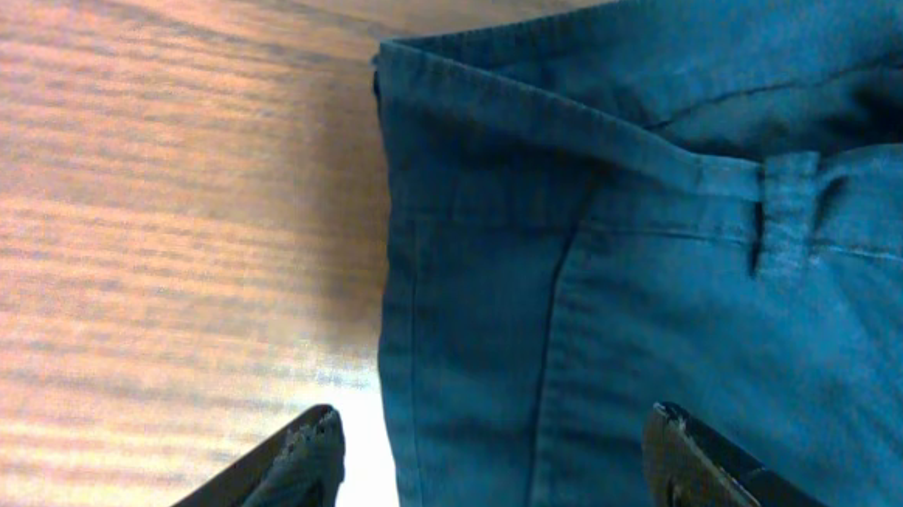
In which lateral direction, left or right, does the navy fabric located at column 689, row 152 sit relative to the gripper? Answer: Right.
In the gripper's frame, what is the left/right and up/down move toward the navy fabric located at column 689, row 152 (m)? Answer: 0.061 metres right, 0.031 metres up.
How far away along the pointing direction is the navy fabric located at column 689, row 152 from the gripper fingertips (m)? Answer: 0.083 metres.
